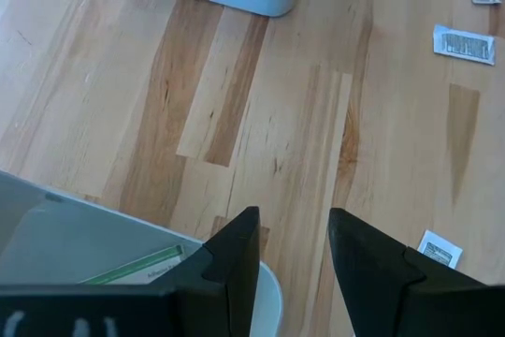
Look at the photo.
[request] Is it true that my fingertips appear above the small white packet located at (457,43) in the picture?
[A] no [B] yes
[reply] A
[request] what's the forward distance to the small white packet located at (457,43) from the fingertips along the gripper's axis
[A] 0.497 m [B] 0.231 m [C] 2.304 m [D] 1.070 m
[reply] B
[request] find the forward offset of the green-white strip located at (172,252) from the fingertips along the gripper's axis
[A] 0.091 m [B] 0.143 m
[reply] A
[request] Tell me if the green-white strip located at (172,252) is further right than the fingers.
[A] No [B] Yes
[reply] A
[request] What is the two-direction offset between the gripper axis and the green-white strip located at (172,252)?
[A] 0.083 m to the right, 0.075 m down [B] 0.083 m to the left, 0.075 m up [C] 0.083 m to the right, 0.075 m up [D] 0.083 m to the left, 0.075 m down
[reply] D
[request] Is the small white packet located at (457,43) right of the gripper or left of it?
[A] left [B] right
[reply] B
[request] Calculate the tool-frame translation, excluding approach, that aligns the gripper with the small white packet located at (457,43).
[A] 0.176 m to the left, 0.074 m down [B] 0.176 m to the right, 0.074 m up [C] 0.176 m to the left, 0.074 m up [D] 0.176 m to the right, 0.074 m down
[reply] B
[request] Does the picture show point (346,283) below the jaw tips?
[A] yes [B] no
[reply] A
